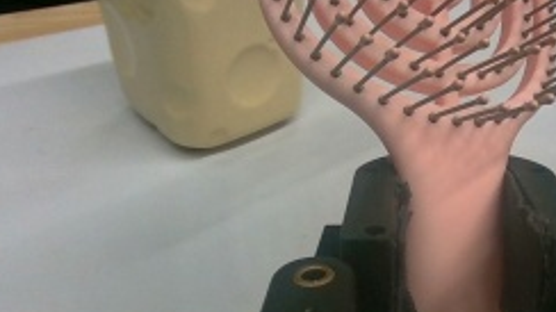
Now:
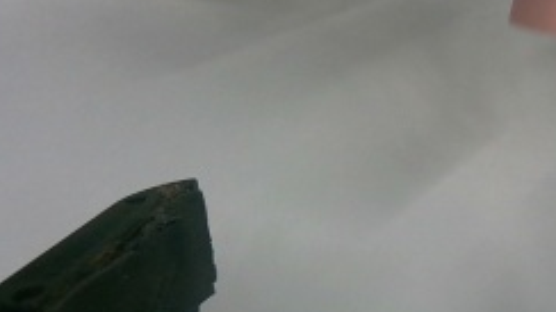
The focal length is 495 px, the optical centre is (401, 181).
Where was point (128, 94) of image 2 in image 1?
[96, 286]
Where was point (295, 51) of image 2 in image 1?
[276, 220]
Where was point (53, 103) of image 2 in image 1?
[17, 302]
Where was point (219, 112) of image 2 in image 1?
[187, 304]
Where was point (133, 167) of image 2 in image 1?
out of view
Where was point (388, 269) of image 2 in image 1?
out of view
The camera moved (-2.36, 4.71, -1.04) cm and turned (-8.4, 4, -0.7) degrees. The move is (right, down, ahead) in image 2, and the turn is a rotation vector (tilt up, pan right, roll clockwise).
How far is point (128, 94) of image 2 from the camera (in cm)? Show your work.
Match in image 1: (96, 286)
Lens distortion: small
Without the rotation = (96, 286) rotated by (8.4, -4, 0.7) degrees = (52, 211)
Shift in y = 211 - 94 = 117 px
Pixels from centre = 211 - 181 = 30 px
Depth = (focal length * move down - pixels from centre * move ahead) / shift = (495 * 4.71 - 30 * (-1.04)) / 117 = (2331.45 - (-31.2)) / 117 = 2362.65 / 117 = 20.2 cm
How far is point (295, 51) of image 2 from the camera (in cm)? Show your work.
Match in image 1: (276, 220)
Lens distortion: small
Without the rotation = (276, 220) rotated by (8.4, -4, 0.7) degrees = (239, 146)
Shift in y = 146 - 51 = 95 px
Pixels from centre = 146 - 181 = -35 px
Depth = (focal length * move down - pixels from centre * move ahead) / shift = (495 * 4.71 - (-35) * (-1.04)) / 95 = (2331.45 - 36.4) / 95 = 2295.05 / 95 = 24.2 cm
